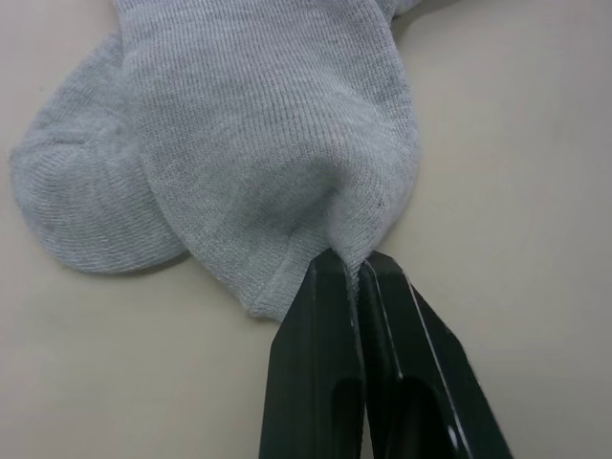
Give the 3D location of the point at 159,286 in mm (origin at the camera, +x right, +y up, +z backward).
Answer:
(-41, -16, -105)

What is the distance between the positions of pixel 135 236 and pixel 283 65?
0.193 feet

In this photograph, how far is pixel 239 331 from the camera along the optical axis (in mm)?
100

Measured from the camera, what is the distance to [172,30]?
10.4 cm

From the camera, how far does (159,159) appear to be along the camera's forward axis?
0.10 metres

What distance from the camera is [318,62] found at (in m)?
0.10

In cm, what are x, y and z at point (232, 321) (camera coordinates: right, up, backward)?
(-2.0, -2.5, -10.1)

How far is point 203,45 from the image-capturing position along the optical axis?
0.10m

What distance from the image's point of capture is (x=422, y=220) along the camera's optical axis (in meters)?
0.10

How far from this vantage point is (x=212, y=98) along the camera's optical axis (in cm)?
9.5

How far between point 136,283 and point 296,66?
0.07 metres

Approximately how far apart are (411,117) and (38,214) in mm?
104

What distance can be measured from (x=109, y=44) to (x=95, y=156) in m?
0.04

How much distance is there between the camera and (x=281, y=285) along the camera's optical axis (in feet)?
0.30

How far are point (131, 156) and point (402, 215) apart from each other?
0.244 feet

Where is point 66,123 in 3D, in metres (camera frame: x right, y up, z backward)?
(-0.069, 0.030, -0.107)

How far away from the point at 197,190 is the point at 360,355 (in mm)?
58

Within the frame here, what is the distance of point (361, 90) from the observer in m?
0.10
